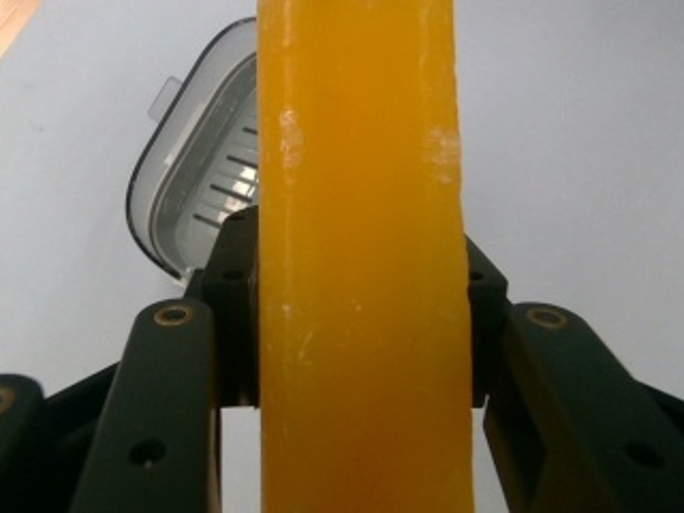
[INFO] the surface at (591, 157) range from camera (inches): 9.7
[INFO] farther from camera (the surface at (402, 157) vs the surface at (667, 174)): surface at (667, 174)
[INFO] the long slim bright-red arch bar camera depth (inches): long slim bright-red arch bar not found
[INFO] camera range to the translucent orange rectangular soap bar (inches): 3.0
